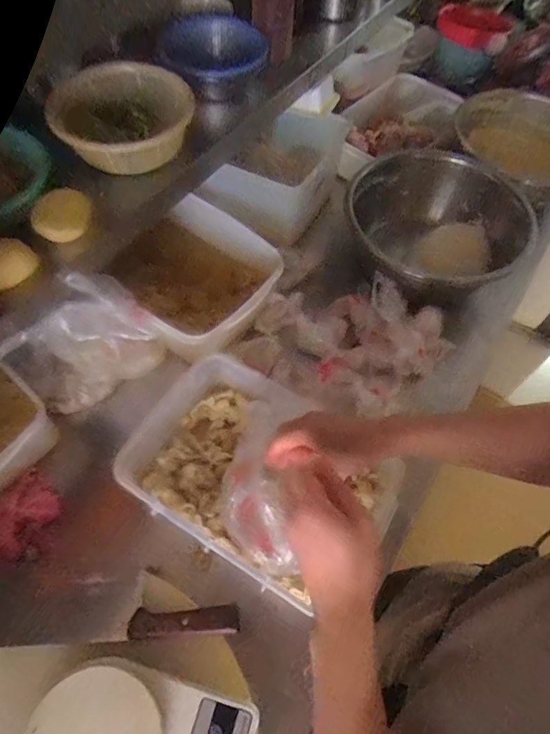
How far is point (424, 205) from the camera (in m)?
0.750
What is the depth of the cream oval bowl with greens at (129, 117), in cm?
60.0
